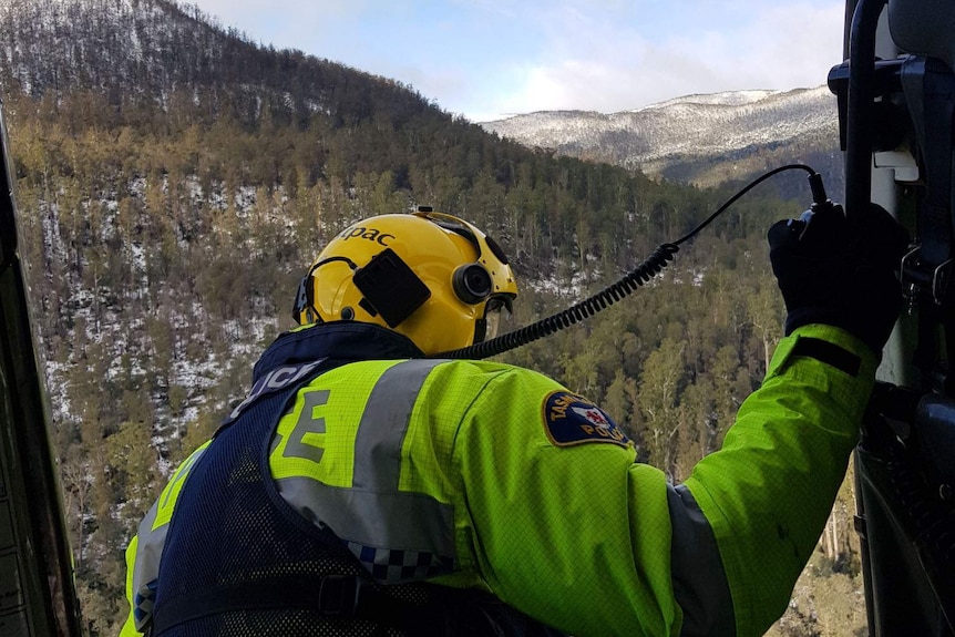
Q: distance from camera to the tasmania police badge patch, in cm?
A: 88.2
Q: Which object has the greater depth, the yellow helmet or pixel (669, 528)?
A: yellow helmet
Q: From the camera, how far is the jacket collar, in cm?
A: 103.2
